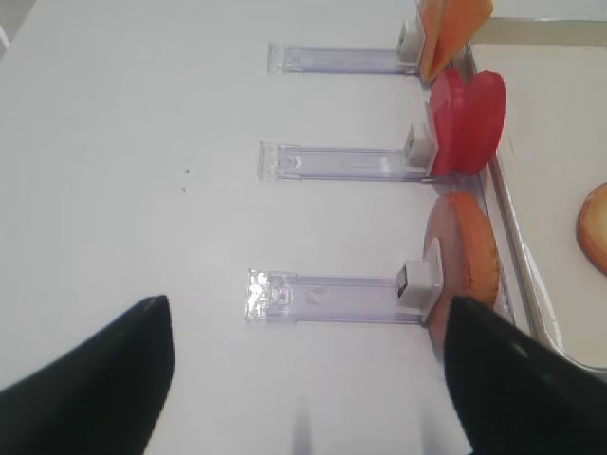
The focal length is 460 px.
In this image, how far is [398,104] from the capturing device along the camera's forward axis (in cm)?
45.1

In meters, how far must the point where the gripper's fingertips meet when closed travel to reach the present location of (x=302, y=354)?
0.209

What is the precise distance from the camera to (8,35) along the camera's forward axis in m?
0.513

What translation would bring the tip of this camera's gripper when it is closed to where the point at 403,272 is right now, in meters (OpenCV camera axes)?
(0.066, 0.017, 0.194)

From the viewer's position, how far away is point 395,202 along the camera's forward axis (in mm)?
388

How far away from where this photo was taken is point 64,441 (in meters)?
0.072

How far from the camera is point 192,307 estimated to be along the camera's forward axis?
33.7cm

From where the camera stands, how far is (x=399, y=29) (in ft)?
1.687

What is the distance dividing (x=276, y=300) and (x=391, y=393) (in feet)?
0.326

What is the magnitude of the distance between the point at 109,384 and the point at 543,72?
50.7cm

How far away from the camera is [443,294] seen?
0.280 meters

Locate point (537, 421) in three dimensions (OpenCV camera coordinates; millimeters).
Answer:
(39, 36, 78)

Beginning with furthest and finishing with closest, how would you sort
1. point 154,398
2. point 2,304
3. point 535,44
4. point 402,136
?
1. point 535,44
2. point 402,136
3. point 2,304
4. point 154,398

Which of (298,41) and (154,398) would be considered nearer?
(154,398)

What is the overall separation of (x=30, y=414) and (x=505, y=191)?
37.2cm

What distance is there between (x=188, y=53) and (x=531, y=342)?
0.478 metres

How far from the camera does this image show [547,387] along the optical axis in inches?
2.99

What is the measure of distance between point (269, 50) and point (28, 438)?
0.480 metres

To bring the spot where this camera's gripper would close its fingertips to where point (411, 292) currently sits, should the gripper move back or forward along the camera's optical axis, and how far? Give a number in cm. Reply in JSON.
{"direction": "forward", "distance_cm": 18.5}

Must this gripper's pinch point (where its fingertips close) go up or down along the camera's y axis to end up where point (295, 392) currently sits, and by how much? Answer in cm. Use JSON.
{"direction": "down", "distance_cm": 9.3}

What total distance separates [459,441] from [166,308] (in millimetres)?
244

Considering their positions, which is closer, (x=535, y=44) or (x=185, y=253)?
(x=185, y=253)

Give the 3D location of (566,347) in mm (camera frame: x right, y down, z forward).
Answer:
(180, 97, 322)

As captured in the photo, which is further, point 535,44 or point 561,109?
point 535,44

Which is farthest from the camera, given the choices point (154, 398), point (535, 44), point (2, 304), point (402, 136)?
point (535, 44)

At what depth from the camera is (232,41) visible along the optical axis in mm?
508

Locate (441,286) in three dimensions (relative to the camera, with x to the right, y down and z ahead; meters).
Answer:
(0.083, 0.049, 0.281)
